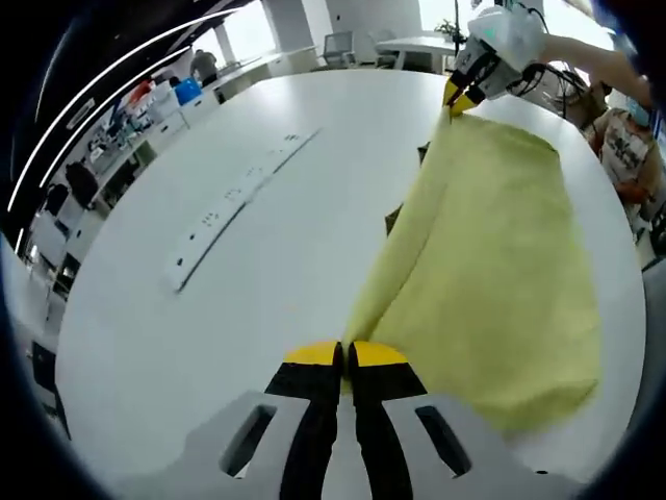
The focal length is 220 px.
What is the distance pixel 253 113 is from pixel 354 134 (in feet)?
1.064

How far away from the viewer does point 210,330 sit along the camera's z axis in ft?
0.494

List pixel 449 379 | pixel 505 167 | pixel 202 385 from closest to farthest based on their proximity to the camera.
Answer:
pixel 449 379 → pixel 202 385 → pixel 505 167

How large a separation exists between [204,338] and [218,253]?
3.35 inches

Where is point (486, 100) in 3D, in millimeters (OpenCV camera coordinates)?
(312, -319, 323)

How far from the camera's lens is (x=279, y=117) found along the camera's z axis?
1.204ft

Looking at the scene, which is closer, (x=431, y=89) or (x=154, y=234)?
(x=154, y=234)

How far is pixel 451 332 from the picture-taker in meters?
0.118

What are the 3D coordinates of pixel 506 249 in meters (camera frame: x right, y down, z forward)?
(0.130, 0.002, 0.141)

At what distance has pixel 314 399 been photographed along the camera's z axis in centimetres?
6.4

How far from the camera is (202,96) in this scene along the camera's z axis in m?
1.413

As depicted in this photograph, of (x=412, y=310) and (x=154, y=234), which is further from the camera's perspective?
(x=154, y=234)

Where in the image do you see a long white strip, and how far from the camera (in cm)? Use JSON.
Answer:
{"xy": [234, 203], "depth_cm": 23.2}

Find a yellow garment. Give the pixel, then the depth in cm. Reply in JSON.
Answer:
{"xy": [489, 260], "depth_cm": 13.9}

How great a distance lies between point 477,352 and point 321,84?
62.9 cm

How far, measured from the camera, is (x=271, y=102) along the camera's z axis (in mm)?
449

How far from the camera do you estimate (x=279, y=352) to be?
0.136 meters

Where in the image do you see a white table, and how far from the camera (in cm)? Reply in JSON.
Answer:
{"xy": [261, 281], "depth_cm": 17.0}

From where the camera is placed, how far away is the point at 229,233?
8.16 inches

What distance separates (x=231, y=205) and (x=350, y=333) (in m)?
0.200
